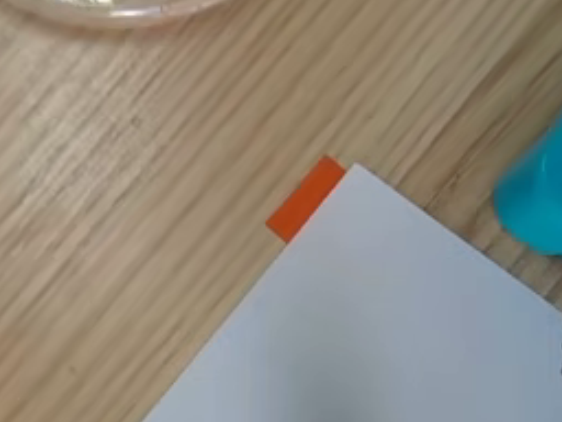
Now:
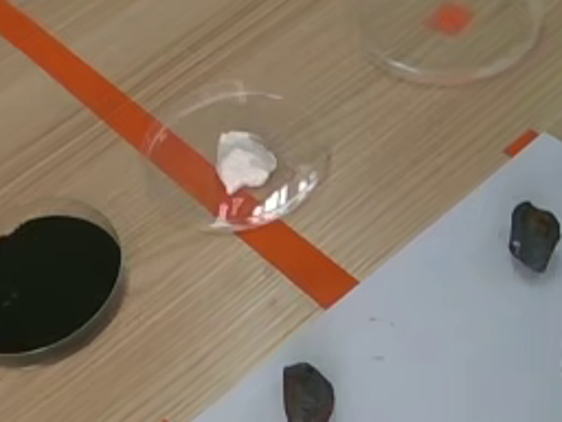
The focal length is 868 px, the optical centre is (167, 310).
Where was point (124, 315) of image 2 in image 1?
out of view
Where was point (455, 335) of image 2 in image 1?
out of view
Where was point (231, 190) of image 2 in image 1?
out of view
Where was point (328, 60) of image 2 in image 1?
out of view
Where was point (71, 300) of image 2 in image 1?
out of view
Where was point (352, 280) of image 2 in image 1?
out of view
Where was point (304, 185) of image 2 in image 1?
out of view
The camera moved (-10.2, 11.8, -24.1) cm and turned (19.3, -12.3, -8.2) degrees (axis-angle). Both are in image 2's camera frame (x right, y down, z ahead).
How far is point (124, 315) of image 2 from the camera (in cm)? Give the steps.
Same point in image 1: out of view, so can't triangulate
Depth ~ 39.2 cm
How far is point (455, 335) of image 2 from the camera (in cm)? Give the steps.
Same point in image 1: out of view, so can't triangulate
Depth ~ 35.2 cm
